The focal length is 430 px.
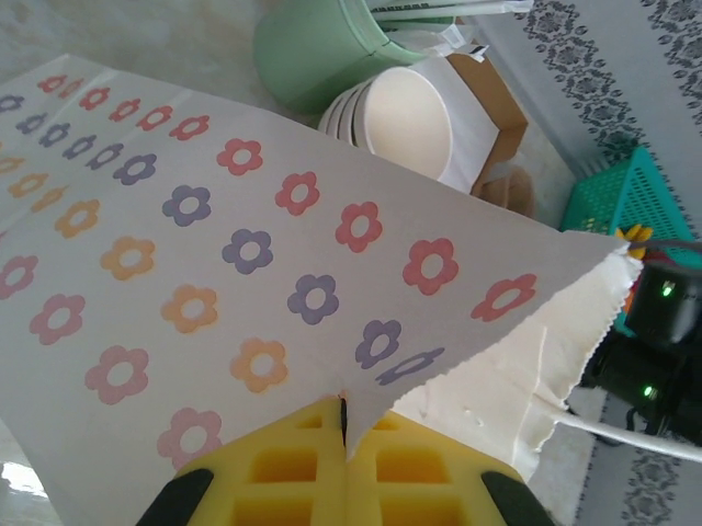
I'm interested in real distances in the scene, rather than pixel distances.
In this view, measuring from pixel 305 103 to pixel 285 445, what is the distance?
0.39 m

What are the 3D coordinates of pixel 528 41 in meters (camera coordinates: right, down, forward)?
(0.263, -0.322, 0.610)

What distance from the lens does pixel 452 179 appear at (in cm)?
54.6

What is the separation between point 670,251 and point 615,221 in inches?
12.33

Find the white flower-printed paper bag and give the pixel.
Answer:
(219, 252)

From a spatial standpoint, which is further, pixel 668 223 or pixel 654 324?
pixel 668 223

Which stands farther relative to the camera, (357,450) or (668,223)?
(668,223)

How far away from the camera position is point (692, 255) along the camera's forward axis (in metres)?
0.80

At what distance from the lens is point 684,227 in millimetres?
757

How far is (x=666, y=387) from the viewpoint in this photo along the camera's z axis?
13.06 inches

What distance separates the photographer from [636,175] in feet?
2.29

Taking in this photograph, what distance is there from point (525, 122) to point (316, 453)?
596mm

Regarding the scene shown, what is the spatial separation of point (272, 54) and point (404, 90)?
0.13m

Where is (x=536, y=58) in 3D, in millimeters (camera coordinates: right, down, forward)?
(284, -307, 629)

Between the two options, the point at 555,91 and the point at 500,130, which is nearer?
the point at 500,130

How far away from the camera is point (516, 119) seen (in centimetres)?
57.0

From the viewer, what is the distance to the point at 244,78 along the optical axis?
402 mm

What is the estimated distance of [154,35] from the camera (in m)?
0.36
